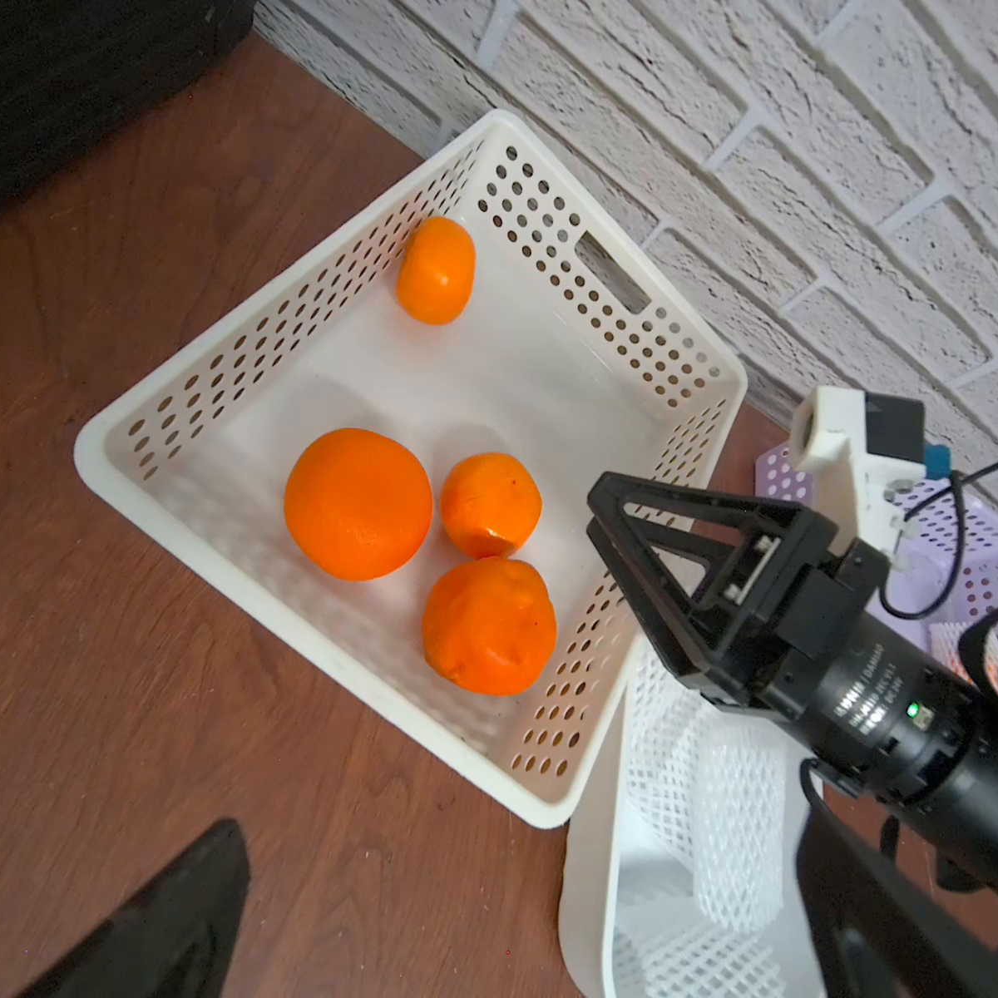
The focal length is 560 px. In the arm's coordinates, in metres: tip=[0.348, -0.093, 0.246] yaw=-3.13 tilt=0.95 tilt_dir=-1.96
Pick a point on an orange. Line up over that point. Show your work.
Orange: pixel (359, 496)
Spot straight below the gripper: (306, 777)
Gap right in the image ≈ -0.002 m
Gap up in the image ≈ 0.123 m
Image right, in the arm's axes = (cos(yaw), sin(yaw)) = (cos(-3.13), sin(-3.13)) = (-1.000, -0.012)
Image up, in the arm's axes = (-sin(yaw), cos(yaw)) = (0.012, -1.000)
Move = gap right × image right + gap up × image up = -0.002 × (-1.000, -0.012) + 0.123 × (0.012, -1.000) = (0.003, -0.123) m
New position = tip + move = (0.348, -0.093) + (0.003, -0.123) = (0.351, -0.216) m
Distance to move = √(0.003² + (-0.123)²) = 0.123 m
Lined up before moving (within 0.02 m)? 0.123 ≥ 0.02, so no
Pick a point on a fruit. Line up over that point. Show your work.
Fruit: pixel (437, 264)
Spot straight below the gripper: (306, 777)
Gap right in the image ≈ 0.031 m
Gap up in the image ≈ 0.283 m
Image right, in the arm's axes = (cos(yaw), sin(yaw)) = (cos(-3.13), sin(-3.13)) = (-1.000, -0.012)
Image up, in the arm's axes = (-sin(yaw), cos(yaw)) = (0.012, -1.000)
Move = gap right × image right + gap up × image up = 0.031 × (-1.000, -0.012) + 0.283 × (0.012, -1.000) = (-0.028, -0.283) m
New position = tip + move = (0.348, -0.093) + (-0.028, -0.283) = (0.320, -0.376) m
Distance to move = √((-0.028)² + (-0.283)²) = 0.284 m
Lined up before moving (within 0.02 m)? 0.284 ≥ 0.02, so no
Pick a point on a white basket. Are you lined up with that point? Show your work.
White basket: pixel (586, 386)
Spot straight below the gripper: (306, 777)
Gap right in the image ≈ 0.176 m
Gap up in the image ≈ 0.268 m
Image right, in the arm's axes = (cos(yaw), sin(yaw)) = (cos(-3.13), sin(-3.13)) = (-1.000, -0.012)
Image up, in the arm's axes = (-sin(yaw), cos(yaw)) = (0.012, -1.000)
Move = gap right × image right + gap up × image up = 0.176 × (-1.000, -0.012) + 0.268 × (0.012, -1.000) = (-0.173, -0.270) m
New position = tip + move = (0.348, -0.093) + (-0.173, -0.270) = (0.175, -0.363) m
Distance to move = √((-0.173)² + (-0.270)²) = 0.321 m
Lined up (within 0.02 m)? 0.321 ≥ 0.02, so no
